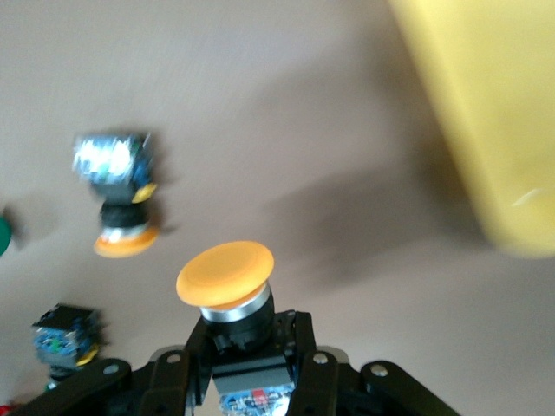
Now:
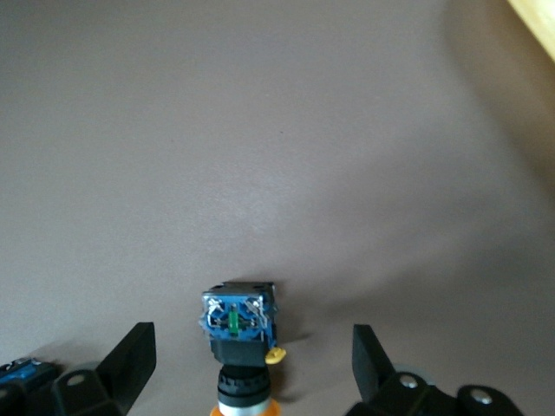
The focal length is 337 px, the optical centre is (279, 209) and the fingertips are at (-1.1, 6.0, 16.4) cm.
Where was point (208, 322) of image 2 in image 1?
[81, 168]
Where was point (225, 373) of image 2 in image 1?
[105, 206]
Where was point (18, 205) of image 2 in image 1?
out of view
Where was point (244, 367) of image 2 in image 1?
[119, 203]
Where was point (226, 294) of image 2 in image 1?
[99, 143]
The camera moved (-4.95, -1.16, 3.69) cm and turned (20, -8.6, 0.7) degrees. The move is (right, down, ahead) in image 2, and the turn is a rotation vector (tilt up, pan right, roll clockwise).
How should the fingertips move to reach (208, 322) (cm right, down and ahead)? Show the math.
Match in image 1: (81, 168)
Lens distortion: small
With the camera's turn undone = (81, 168) rotated by (-20, 8.6, -0.7) degrees = (141, 288)
Shift in x = 141 - 208 = -67 px
Pixels from centre = 141 - 279 = -138 px
Depth = (focal length * move right - pixels from centre * move ahead) / shift = (337 * (-4.95) - (-138) * 3.69) / (-67) = (-1668.15 - (-509.22)) / (-67) = -1158.93 / (-67) = 17.3 cm
Right of the camera = (x - centre x) * depth / focal length = (208 - 279) * 17.3 / 337 = -3.6 cm
Down from the camera = (y - centre y) * depth / focal length = (322 - 209) * 17.3 / 337 = 5.8 cm
From the fingertips = (right, down, depth) - fingertips = (-3.6, 5.8, 17.3) - (-1.1, 6.0, 16.4) = (-2.5, -0.2, 0.9) cm
Between the fingers? maybe
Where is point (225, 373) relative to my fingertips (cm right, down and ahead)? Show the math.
Match in image 1: (105, 206)
Lens distortion: small
With the camera's turn undone = (105, 206) rotated by (-20, 8.6, -0.7) degrees = (158, 327)
Shift in x = 158 - 225 = -67 px
Pixels from centre = 158 - 279 = -121 px
Depth = (focal length * move right - pixels from centre * move ahead) / shift = (337 * (-4.95) - (-121) * 3.69) / (-67) = (-1668.15 - (-446.49)) / (-67) = -1221.66 / (-67) = 18.2 cm
Right of the camera ≈ -3.0 cm
Down from the camera ≈ 9.0 cm
From the fingertips = (right, down, depth) - fingertips = (-3.0, 9.0, 18.2) - (-1.1, 6.0, 16.4) = (-1.9, 3.0, 1.8) cm
Between the fingers? no
